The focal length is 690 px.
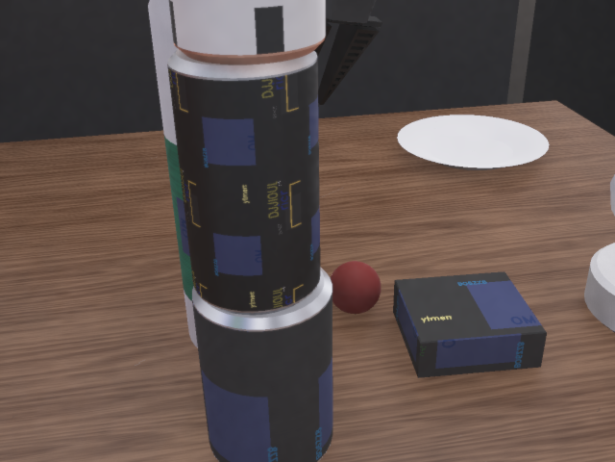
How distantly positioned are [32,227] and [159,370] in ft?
0.883

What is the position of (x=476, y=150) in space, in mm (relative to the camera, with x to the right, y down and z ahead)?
(196, -93, 799)

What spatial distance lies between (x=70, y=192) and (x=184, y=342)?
0.307 m

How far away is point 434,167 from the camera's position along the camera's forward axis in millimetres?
767

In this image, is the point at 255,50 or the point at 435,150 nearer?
the point at 255,50

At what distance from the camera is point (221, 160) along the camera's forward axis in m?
0.294

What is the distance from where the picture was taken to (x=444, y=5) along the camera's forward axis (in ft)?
3.469

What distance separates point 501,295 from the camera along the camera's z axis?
0.488m

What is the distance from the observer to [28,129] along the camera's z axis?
103.8cm

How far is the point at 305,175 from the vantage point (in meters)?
0.310

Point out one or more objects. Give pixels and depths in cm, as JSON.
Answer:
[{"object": "can", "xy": [268, 379], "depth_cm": 34.6}, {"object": "box", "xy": [467, 324], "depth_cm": 45.8}, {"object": "ball", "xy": [355, 287], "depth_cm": 50.0}]

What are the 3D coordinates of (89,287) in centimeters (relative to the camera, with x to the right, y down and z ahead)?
(-17.9, 4.6, 56.4)

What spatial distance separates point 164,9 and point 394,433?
10.95 inches

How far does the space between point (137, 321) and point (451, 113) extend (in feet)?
1.869

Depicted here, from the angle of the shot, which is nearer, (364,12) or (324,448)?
(324,448)

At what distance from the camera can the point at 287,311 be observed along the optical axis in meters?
0.337

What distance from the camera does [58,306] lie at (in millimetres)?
541

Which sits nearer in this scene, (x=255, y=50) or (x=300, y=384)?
(x=255, y=50)
